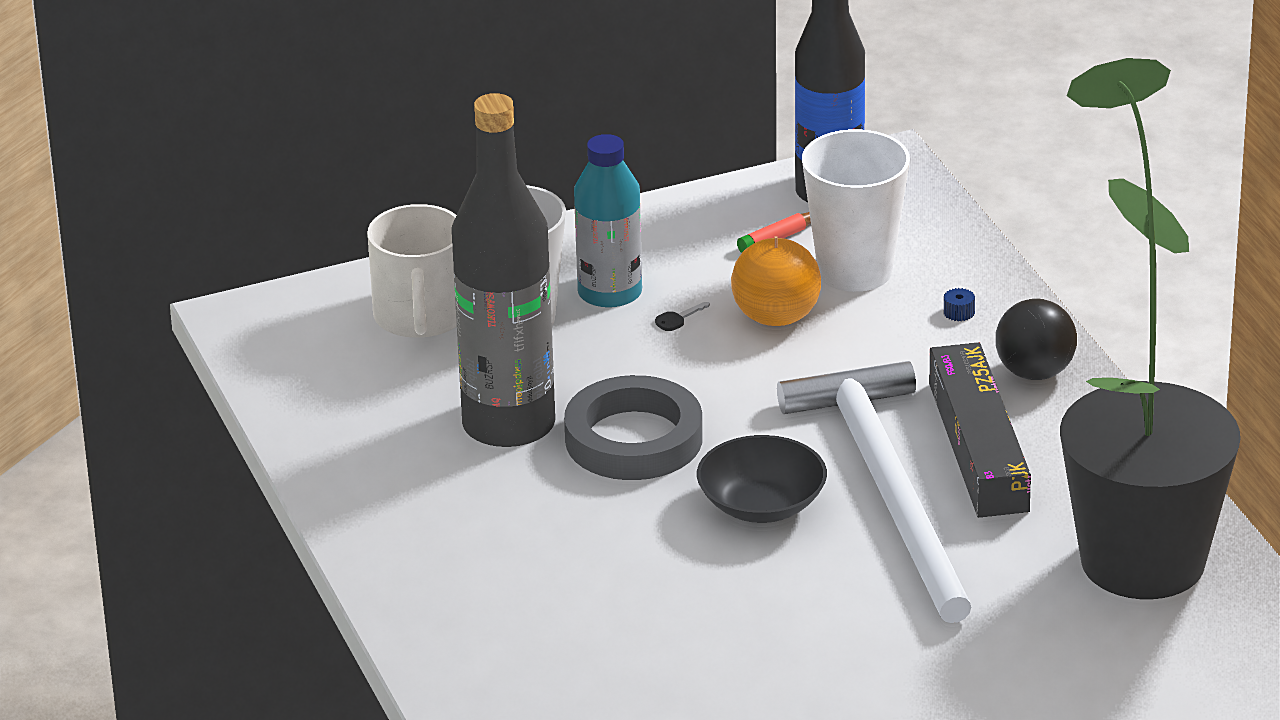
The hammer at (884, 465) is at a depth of 3.5 meters.
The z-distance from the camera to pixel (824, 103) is 3.8 meters.
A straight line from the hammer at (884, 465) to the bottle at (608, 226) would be 0.3 meters long.
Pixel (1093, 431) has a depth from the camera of 3.4 meters.
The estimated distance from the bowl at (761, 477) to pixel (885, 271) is 0.3 meters.
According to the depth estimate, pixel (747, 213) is 3.8 meters from the camera.
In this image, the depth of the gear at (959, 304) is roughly 3.7 meters.
